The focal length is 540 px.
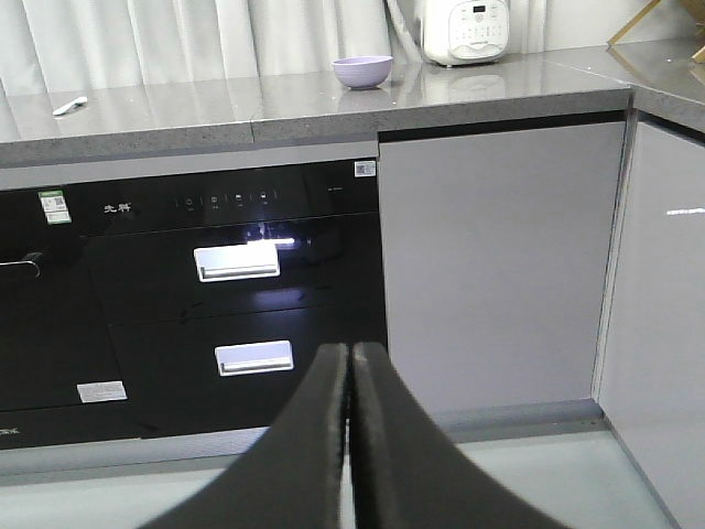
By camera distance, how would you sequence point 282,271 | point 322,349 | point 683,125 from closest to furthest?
1. point 322,349
2. point 683,125
3. point 282,271

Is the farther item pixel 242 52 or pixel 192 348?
pixel 242 52

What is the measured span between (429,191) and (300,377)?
0.520m

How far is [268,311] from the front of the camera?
118.0 centimetres

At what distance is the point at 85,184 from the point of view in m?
1.042

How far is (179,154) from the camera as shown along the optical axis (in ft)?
3.349

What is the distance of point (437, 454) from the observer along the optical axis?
78mm

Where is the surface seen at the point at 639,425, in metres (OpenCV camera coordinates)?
(0.566, 0.349, 1.100)

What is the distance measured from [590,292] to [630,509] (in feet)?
1.484

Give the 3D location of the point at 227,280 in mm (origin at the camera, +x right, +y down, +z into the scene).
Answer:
(-256, 66, 1145)

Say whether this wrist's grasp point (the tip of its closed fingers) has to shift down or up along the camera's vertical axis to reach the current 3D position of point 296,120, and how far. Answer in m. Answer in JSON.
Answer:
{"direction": "up", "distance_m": 0.259}

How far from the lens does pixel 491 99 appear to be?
99.1 centimetres

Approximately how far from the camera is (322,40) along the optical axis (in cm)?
155.9

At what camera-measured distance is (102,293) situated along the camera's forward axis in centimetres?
114.4

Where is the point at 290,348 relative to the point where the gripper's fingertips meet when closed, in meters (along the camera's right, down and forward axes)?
(-0.136, 0.192, 1.105)

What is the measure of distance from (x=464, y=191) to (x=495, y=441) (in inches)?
26.11

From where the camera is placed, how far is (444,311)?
119.4 centimetres

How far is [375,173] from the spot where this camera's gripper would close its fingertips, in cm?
95.4

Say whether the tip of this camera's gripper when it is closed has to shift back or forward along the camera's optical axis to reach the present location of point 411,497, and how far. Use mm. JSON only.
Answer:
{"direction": "back", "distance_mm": 55}

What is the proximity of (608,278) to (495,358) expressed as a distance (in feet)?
0.976

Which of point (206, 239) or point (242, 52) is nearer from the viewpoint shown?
point (206, 239)

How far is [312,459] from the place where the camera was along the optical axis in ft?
0.246

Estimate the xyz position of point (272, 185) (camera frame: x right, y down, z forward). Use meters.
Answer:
(-0.151, -0.120, 1.060)

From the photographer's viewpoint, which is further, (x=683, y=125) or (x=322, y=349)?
(x=683, y=125)

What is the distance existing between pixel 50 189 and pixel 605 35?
1459mm

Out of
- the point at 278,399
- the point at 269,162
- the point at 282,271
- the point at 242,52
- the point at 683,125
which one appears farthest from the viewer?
the point at 242,52

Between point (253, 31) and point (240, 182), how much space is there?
0.684 meters
